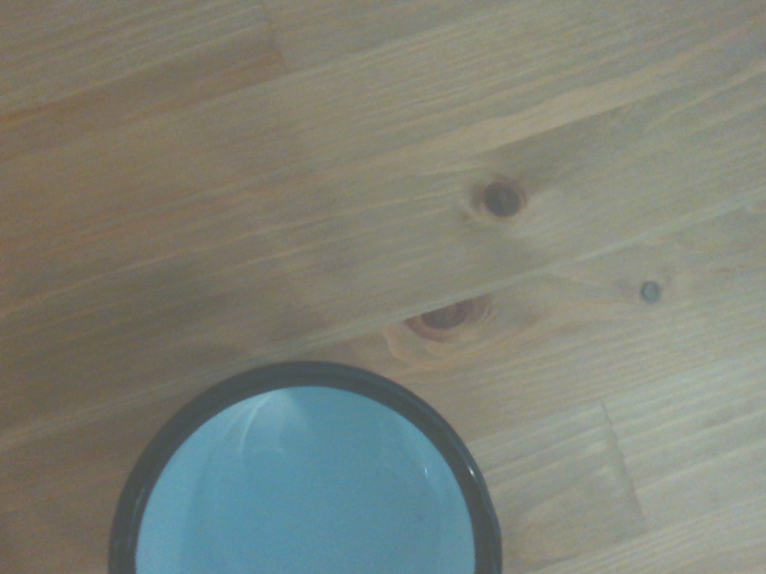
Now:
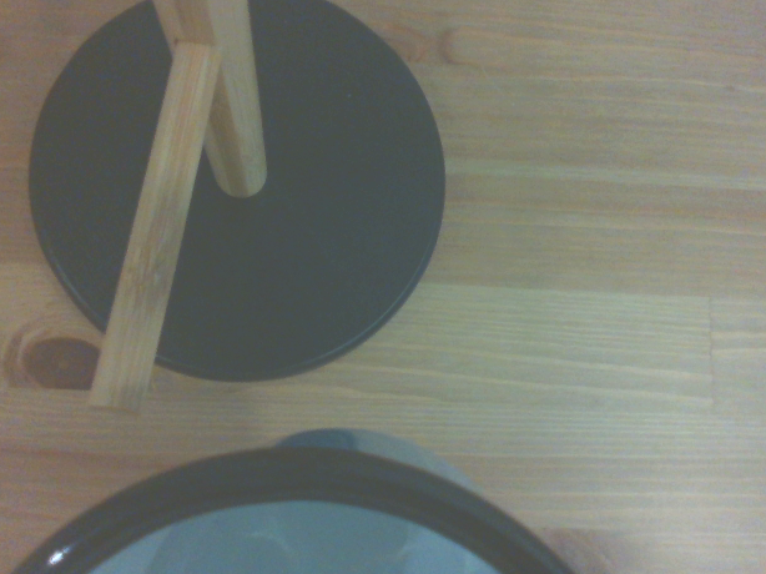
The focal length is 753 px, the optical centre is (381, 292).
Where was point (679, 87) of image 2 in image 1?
[126, 277]
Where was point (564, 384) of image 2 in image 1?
out of view
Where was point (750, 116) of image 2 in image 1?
[225, 279]
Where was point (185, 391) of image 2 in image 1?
out of view
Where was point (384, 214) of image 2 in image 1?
out of view
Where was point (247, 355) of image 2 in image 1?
out of view
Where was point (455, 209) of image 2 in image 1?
out of view
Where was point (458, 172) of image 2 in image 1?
out of view
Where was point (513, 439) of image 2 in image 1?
out of view
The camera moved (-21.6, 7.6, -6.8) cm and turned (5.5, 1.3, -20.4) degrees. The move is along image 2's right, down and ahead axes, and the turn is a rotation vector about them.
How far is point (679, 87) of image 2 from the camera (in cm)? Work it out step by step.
Same point in image 1: (126, 277)
Lens distortion: small
With the camera's turn undone = (126, 277) rotated by (-5.5, -1.3, 20.4) degrees = (117, 256)
Disparity in x = 117 − 679 = -562 px
Pixels from centre = 117 − 381 = -264 px
Depth = (focal length × move right − pixels from centre × move ahead) / disparity = (753 × (-21.6) − (-264) × (-6.8)) / (-562) = (-16264.8 − 1795.2) / (-562) = -18060 / (-562) = 32.1 cm
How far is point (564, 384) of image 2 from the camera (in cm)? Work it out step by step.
Same point in image 1: out of view, so can't triangulate
Estimated depth ≈ 30.1 cm
